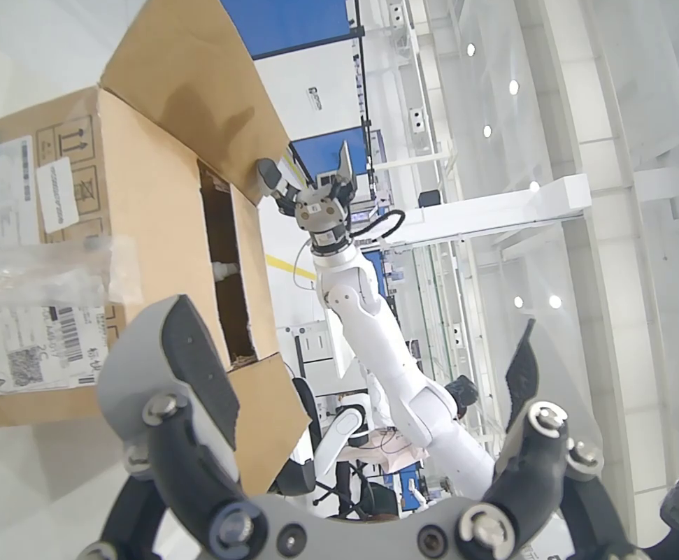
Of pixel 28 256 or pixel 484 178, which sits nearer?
pixel 28 256

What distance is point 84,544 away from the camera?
0.315 meters

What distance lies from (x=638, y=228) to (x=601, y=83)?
2.163m

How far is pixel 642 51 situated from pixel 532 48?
164.5 centimetres

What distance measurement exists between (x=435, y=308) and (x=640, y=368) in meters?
3.775

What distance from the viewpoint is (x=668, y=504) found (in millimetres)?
348

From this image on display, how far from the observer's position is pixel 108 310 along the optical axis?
9.31 inches

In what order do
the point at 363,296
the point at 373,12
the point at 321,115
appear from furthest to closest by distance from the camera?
1. the point at 373,12
2. the point at 321,115
3. the point at 363,296

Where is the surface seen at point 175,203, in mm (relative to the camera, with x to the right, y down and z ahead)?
(-149, -69, 314)

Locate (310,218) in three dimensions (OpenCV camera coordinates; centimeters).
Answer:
(-4.1, -9.0, 50.4)

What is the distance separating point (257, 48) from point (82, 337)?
3249 mm

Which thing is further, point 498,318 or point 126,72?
point 498,318

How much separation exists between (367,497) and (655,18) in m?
6.205

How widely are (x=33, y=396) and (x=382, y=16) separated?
7.655 m

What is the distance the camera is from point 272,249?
10.912ft

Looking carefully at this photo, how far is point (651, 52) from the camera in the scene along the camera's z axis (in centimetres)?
377.4

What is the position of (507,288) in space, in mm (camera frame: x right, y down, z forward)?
(3518, 172, 6784)

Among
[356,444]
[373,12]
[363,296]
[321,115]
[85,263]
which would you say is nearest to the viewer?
[85,263]

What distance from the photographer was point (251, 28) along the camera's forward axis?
2.606 metres

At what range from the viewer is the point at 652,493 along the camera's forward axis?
400.2cm

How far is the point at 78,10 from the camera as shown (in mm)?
1289

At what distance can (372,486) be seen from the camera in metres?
2.652
